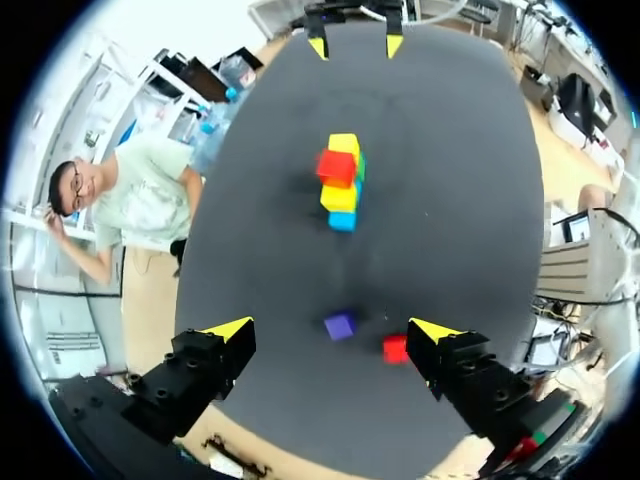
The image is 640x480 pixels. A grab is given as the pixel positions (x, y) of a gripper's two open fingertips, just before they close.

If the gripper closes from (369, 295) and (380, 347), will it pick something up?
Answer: No

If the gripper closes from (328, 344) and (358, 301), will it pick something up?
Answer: Yes

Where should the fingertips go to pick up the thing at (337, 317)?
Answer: [[325, 328], [360, 317]]

